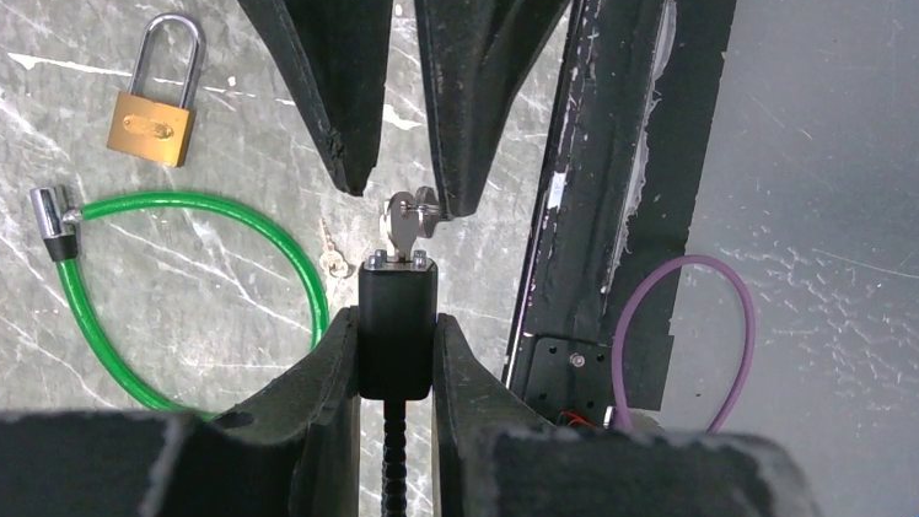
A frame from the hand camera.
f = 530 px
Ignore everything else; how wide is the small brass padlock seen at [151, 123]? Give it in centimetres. The width across the small brass padlock seen at [151, 123] works out to 5.2 centimetres.
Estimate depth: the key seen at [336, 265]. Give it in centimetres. The key seen at [336, 265] sits 43.1 centimetres from the camera.
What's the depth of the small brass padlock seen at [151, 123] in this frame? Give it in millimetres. From the viewpoint of this photo, the small brass padlock seen at [151, 123] is 406 millimetres away.
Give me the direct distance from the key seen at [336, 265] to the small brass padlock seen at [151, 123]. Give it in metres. The estimated distance from the small brass padlock seen at [151, 123] to the key seen at [336, 265] is 0.178 metres.
